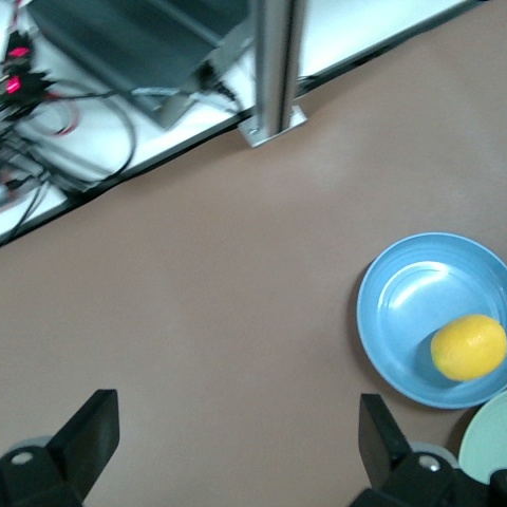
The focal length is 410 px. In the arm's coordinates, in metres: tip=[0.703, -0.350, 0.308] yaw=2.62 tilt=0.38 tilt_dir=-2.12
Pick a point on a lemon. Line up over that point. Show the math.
Lemon: pixel (469, 348)
Spot straight below the gripper: (255, 392)
Offset right in the image ≈ 0.219 m
Offset up in the image ≈ 0.040 m
Image right, in the arm's axes = (cos(yaw), sin(yaw)) = (cos(2.62), sin(2.62)) = (-0.867, 0.498)
Image up, in the arm's axes = (-sin(yaw), cos(yaw)) = (-0.498, -0.867)
Move = offset right * image right + offset up * image up = 0.219 * (-0.867, 0.498) + 0.040 * (-0.498, -0.867) = (-0.210, 0.074) m
Goal = tip + move = (0.703, -0.350) + (-0.210, 0.074) = (0.493, -0.276) m
Distance to move = sqrt((-0.210)^2 + 0.074^2) = 0.223 m
Lined up already (within 0.02 m)? 0.223 >= 0.02, so no
